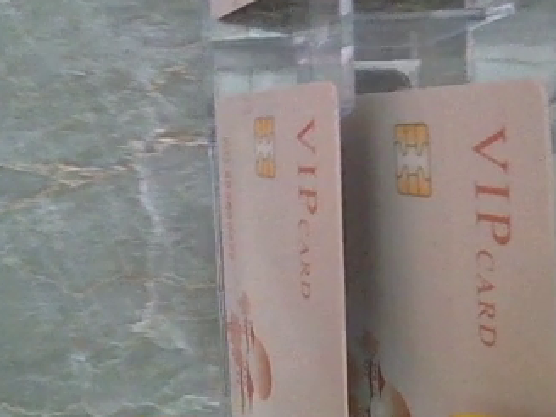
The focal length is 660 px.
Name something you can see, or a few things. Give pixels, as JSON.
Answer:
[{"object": "clear stand", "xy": [443, 33]}]

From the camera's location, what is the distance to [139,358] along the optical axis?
0.527 ft

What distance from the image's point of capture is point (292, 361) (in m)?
0.116

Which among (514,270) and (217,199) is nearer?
(514,270)

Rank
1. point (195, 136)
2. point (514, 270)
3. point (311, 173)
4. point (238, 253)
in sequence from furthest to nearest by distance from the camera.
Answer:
1. point (195, 136)
2. point (238, 253)
3. point (311, 173)
4. point (514, 270)

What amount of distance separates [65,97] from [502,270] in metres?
0.110

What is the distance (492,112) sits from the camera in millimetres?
82

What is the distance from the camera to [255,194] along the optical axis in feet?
0.402

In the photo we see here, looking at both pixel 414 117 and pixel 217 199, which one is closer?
pixel 414 117

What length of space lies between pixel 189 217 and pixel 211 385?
41 millimetres

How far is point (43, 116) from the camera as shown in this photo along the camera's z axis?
0.509ft

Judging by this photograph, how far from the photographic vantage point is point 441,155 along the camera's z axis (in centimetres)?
9.2

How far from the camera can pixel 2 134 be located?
0.156m

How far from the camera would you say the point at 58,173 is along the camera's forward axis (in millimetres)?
156

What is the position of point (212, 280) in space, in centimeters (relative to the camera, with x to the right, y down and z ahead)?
(-1.5, 1.7, 15.7)

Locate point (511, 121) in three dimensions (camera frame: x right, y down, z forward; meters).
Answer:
(0.029, -0.011, 0.080)

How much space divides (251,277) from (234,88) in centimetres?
4.6

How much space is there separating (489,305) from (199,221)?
0.083 m
